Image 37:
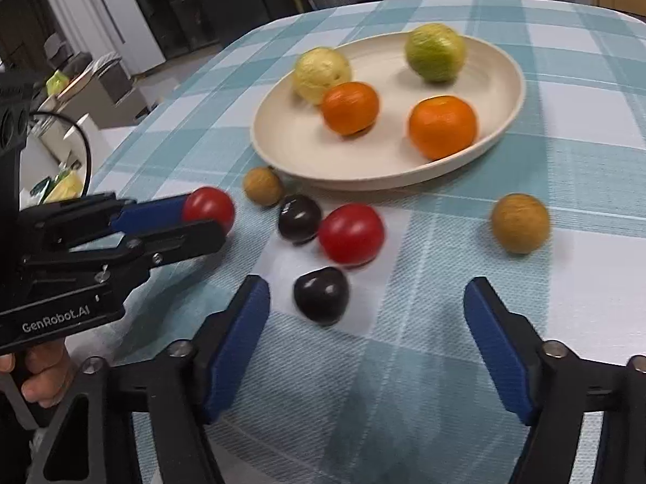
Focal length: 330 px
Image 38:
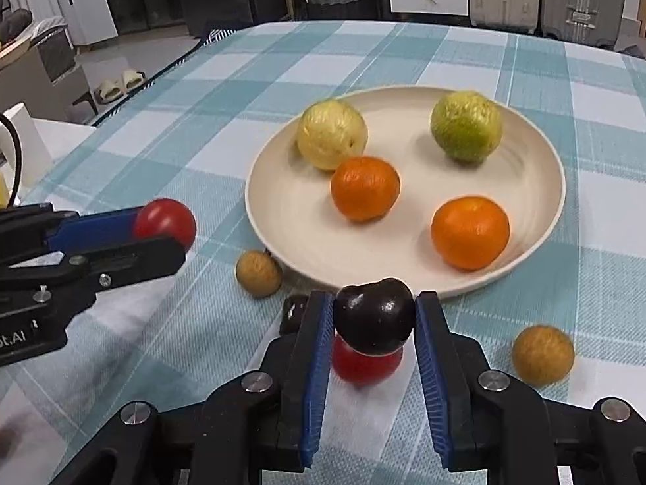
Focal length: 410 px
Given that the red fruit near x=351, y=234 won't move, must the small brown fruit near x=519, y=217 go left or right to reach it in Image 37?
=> left
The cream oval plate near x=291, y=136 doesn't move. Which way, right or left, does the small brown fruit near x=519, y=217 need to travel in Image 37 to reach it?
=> left
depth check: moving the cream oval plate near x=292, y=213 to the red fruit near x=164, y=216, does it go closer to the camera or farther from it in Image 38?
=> closer
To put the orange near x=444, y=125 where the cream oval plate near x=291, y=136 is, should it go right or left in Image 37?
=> left
